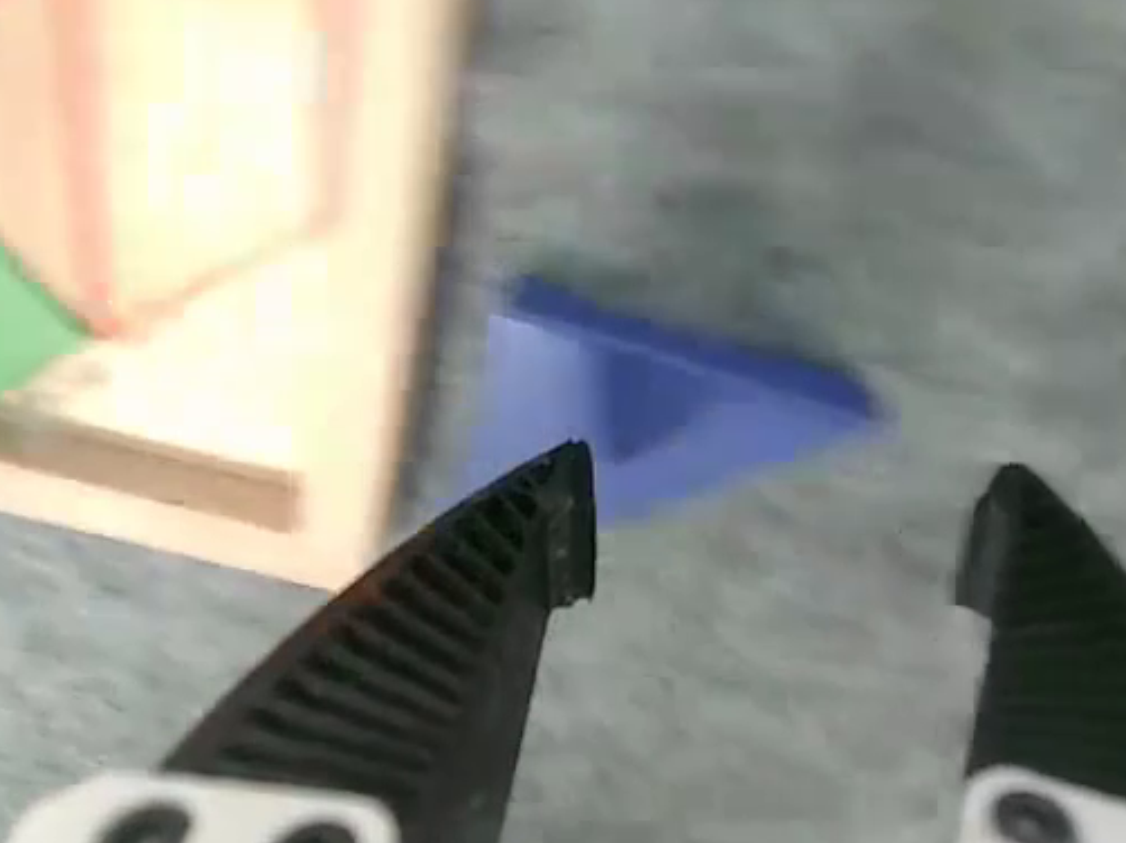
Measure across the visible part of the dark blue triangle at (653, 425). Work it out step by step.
Physical size ≈ 4.1 cm
Edges: (481, 385), (797, 459)
Size in pixels = √((797 − 481)² + (459 − 385)²) = 325 px
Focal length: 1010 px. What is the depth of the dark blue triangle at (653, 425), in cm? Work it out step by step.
Depth = focal length × physical size ÷ size in pixels = 1010 × 4.1 ÷ 325 = 12.7 cm
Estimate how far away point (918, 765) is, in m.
0.171
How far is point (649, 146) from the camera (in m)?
0.115
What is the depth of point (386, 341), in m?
0.121
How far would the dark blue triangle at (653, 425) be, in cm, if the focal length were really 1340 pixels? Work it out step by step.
Depth = focal length × physical size ÷ size in pixels = 1340 × 4.1 ÷ 325 = 16.9 cm
